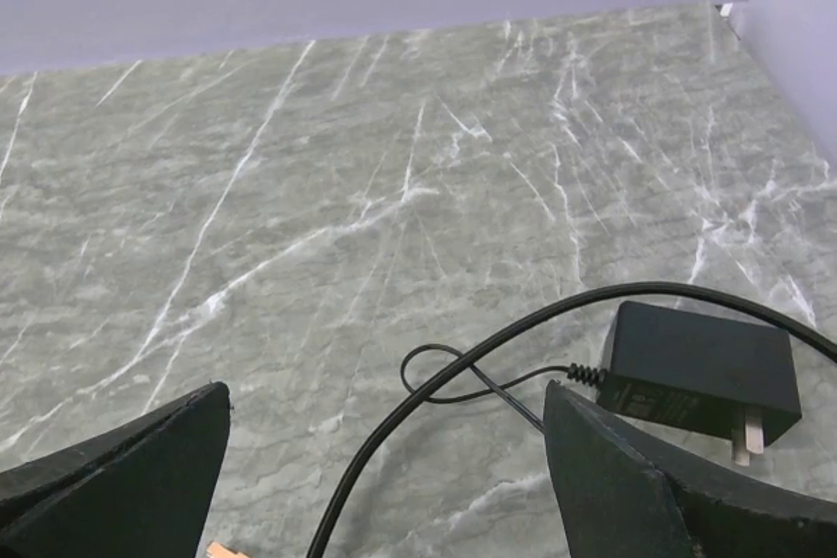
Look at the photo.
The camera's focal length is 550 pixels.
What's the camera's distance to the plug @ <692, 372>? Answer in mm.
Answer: 226
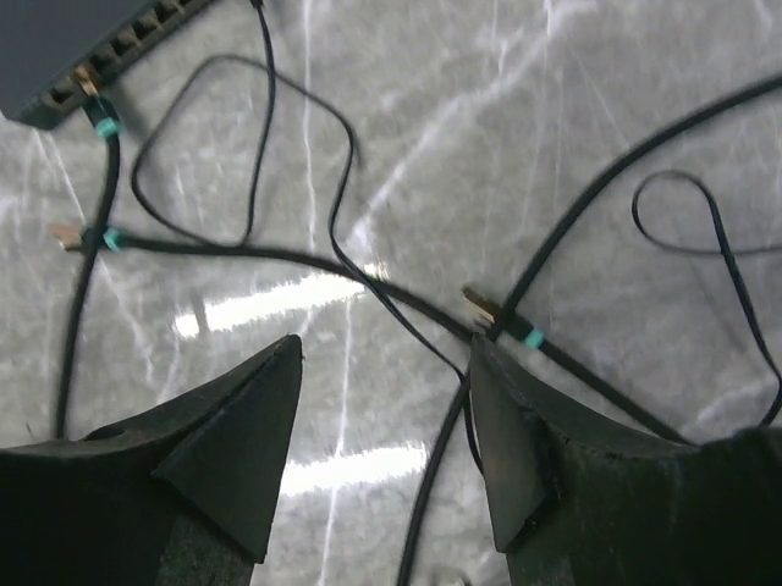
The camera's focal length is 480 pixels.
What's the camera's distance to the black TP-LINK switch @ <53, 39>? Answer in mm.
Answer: 242
